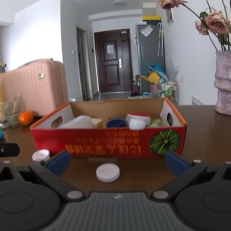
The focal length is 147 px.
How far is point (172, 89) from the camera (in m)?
1.868
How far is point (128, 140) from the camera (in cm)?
26.3
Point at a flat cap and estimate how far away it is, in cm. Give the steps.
Pixel: (107, 172)
Edges: (95, 174), (120, 171)
Size in pixels = sqrt((120 - 95)^2 + (174 - 171)^2) = 25 px
True size: about 4.2 cm
Depth = focal length * true size / size in pixels = 147 * 4.2 / 25 = 24.7 cm
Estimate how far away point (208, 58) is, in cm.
94.6
